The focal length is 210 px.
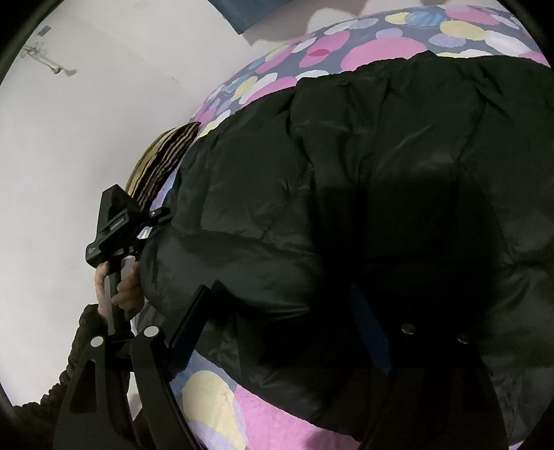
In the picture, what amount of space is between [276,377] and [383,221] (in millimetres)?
99

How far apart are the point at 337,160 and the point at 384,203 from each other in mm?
40

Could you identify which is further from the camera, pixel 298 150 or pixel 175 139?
pixel 175 139

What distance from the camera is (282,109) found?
17.8 centimetres

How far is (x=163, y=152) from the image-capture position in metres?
0.552

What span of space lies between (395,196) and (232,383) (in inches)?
7.07

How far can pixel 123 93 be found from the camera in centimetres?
66.4

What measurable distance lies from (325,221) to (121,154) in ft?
3.541

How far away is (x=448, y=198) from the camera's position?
9.0cm

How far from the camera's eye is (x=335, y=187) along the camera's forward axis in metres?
0.119

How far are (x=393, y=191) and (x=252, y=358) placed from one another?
0.117 metres

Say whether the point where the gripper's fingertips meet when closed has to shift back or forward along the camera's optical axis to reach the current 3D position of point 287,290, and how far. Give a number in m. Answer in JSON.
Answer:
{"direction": "back", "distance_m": 0.033}

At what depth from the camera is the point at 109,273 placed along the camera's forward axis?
18.8 cm

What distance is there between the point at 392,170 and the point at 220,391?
0.213m

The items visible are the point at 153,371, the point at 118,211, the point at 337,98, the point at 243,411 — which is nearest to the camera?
the point at 153,371

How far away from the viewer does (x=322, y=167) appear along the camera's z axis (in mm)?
126

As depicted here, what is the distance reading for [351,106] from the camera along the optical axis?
0.141 meters

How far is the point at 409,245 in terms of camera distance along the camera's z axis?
0.099m

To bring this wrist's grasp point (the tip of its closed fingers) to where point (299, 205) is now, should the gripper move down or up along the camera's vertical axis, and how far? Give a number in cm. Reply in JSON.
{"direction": "up", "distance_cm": 5.1}

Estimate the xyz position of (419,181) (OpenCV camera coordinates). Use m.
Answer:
(0.079, -0.029, 0.099)

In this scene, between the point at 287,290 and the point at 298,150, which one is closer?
the point at 287,290

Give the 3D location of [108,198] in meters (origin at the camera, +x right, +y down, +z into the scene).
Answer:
(-0.251, -0.049, 0.232)

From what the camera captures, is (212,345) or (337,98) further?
(337,98)

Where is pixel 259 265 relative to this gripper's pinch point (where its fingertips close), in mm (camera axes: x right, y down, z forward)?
(-12, -19, -22)

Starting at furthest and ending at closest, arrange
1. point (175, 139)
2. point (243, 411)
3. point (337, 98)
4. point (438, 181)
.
point (175, 139)
point (337, 98)
point (243, 411)
point (438, 181)

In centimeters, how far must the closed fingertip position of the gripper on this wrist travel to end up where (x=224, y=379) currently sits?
10.2

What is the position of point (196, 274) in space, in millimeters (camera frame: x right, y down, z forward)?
(-53, 27, 126)
